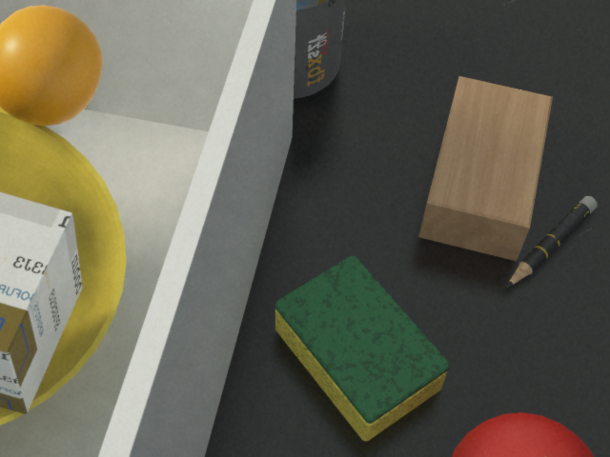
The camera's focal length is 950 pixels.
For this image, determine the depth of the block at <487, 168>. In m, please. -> 0.574 meters.
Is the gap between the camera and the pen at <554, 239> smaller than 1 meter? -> Yep.
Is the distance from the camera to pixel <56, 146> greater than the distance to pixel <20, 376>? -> Yep.
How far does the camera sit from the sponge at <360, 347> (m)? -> 0.513 meters.
